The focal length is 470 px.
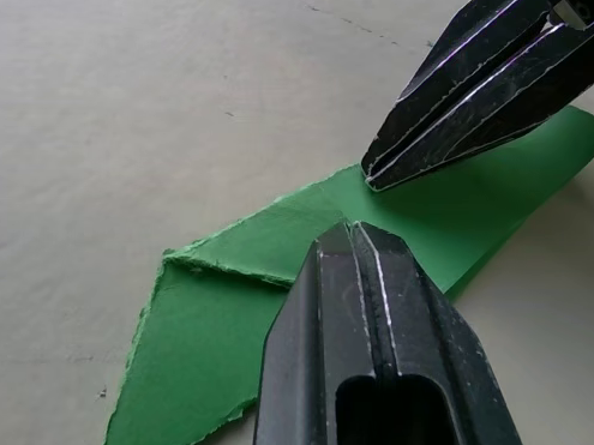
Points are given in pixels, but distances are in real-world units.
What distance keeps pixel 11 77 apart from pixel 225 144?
5.2 cm

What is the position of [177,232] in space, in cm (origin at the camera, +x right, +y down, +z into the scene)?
(-2.5, 0.2, 10.1)

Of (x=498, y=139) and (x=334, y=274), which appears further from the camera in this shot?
(x=498, y=139)

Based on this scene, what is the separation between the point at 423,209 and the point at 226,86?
6.0 cm

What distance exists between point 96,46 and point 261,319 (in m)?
0.08

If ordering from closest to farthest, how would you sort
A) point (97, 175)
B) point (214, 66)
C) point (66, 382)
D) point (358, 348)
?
point (358, 348)
point (66, 382)
point (97, 175)
point (214, 66)

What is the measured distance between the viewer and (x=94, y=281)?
9.2cm

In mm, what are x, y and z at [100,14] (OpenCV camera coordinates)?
(-53, -56, 127)

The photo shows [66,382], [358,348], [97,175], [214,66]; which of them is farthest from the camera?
[214,66]

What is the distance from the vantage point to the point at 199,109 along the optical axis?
0.12 m

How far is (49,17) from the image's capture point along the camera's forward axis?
0.401 feet

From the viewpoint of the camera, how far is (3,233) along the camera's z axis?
0.307 ft

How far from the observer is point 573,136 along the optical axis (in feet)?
0.46

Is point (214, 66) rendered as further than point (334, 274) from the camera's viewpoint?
Yes

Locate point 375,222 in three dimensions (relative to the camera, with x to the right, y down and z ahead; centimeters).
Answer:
(1.8, 0.0, 11.2)

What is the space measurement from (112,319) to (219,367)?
0.075ft

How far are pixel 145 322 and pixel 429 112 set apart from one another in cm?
7.5

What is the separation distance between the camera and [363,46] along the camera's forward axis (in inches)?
5.69

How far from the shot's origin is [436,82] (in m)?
0.11

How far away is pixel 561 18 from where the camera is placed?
0.310 ft

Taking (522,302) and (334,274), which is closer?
(334,274)

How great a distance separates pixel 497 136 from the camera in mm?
98

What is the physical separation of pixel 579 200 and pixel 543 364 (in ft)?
0.17
